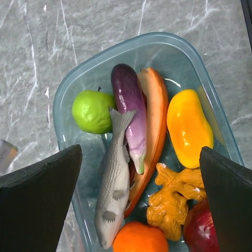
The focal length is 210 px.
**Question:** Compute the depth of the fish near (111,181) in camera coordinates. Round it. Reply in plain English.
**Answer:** The estimated depth of the fish near (111,181) from the camera is 0.31 meters.

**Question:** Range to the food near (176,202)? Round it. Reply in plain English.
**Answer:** Seen from the camera, the food near (176,202) lies at a depth of 0.31 meters.

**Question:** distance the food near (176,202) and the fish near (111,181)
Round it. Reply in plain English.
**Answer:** Taking depth into account, the food near (176,202) and the fish near (111,181) are 0.10 meters apart.

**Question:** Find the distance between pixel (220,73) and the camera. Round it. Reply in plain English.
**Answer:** The camera is separated from pixel (220,73) by 0.33 meters.

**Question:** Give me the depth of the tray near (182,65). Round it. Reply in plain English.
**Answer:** The depth of the tray near (182,65) is 0.31 meters.

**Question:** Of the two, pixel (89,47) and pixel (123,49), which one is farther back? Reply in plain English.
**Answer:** Out of pixel (89,47) and pixel (123,49), the one further from the camera is pixel (89,47).

